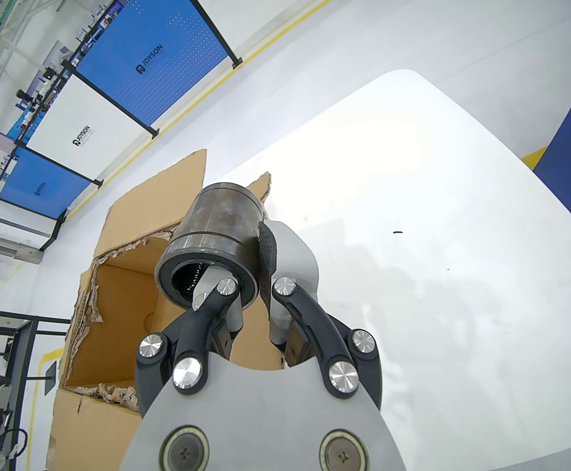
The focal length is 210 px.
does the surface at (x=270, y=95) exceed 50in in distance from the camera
Yes
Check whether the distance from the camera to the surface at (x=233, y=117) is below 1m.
No
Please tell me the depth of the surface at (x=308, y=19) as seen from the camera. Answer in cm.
201.0cm
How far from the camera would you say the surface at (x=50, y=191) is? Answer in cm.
320.2cm
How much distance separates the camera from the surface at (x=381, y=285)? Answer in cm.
29.2cm
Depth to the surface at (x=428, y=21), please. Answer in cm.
124.3cm
